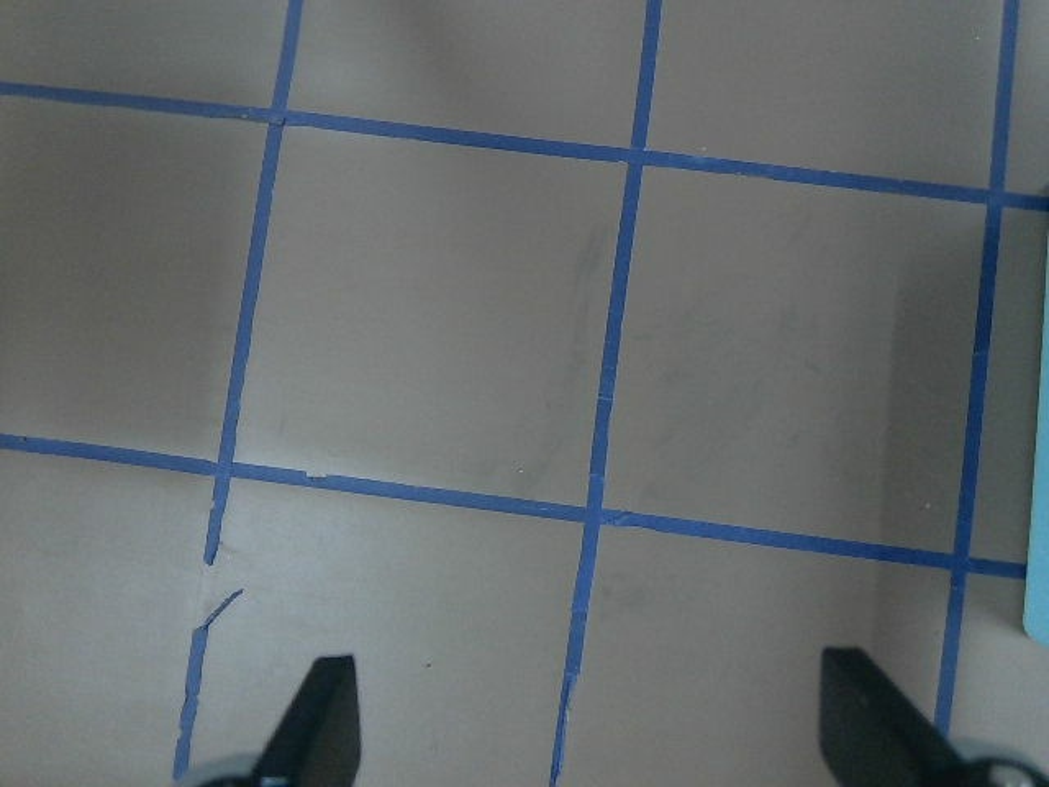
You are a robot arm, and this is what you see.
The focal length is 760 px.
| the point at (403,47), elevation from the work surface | 0.000 metres |
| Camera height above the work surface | 0.498 metres |
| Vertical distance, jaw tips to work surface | 0.335 metres |
